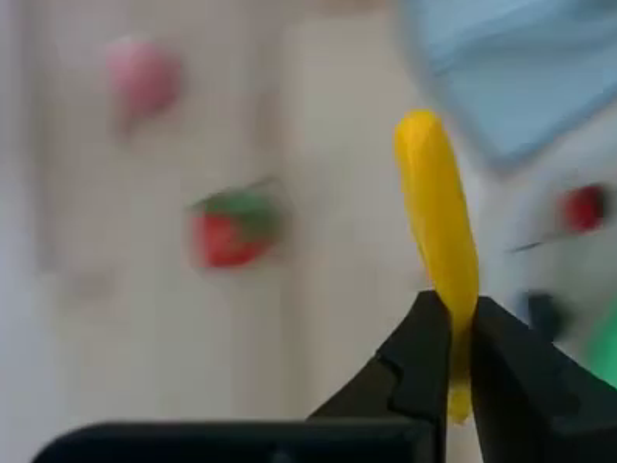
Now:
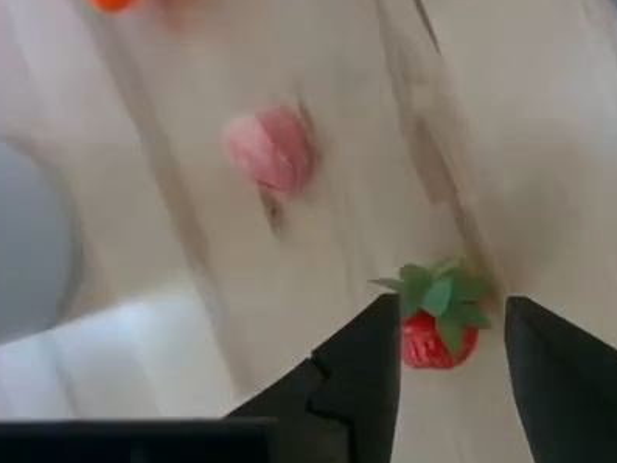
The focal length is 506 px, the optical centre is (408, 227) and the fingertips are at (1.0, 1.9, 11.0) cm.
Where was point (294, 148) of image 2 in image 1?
[160, 80]
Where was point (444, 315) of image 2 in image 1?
[244, 222]
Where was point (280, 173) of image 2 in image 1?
[142, 95]
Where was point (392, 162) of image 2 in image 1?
[238, 116]
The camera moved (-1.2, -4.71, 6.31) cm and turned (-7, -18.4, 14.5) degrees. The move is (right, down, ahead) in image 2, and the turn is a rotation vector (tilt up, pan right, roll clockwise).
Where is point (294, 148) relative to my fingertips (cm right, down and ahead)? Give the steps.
Same point in image 1: (160, 80)
Lens distortion: small
Without the rotation = (160, 80) rotated by (7, 18.4, -14.5) degrees = (300, 74)
Parallax in y = 74 - 148 = -74 px
Pixels from centre = 74 - 227 = -153 px
Depth = (focal length × move down - pixels from centre × move ahead) / parallax = (506 × (-4.71) - (-153) × 6.31) / (-74) = (-2383.26 - (-965.43)) / (-74) = -1417.83 / (-74) = 19.2 cm
Right of the camera = (x - centre x) × depth / focal length = (294 - 408) × 19.2 / 506 = -4.3 cm
Down from the camera = (y - centre y) × depth / focal length = (148 - 227) × 19.2 / 506 = -3.0 cm
Offset = (right, down, depth) - fingertips = (-4.3, -3.0, 19.2) - (1.0, 1.9, 11.0) = (-5.3, -4.9, 8.2) cm
If I closed now, would that point be between the fingertips? no
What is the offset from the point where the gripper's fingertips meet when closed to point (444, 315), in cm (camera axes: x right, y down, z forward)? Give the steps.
Same point in image 1: (244, 222)
Lens distortion: small
Without the rotation = (244, 222) rotated by (7, 18.4, -14.5) degrees = (406, 181)
Parallax in y = 181 - 315 = -134 px
Pixels from centre = 181 - 227 = -46 px
Depth = (focal length × move down - pixels from centre × move ahead) / parallax = (506 × (-4.71) - (-46) × 6.31) / (-134) = (-2383.26 - (-290.26)) / (-134) = -2093 / (-134) = 15.6 cm
Right of the camera = (x - centre x) × depth / focal length = (444 - 408) × 15.6 / 506 = 1.1 cm
Down from the camera = (y - centre y) × depth / focal length = (315 - 227) × 15.6 / 506 = 2.7 cm
Offset = (right, down, depth) - fingertips = (1.1, 2.7, 15.6) - (1.0, 1.9, 11.0) = (0.1, 0.8, 4.6) cm
If I closed now, would that point be between the fingertips? no
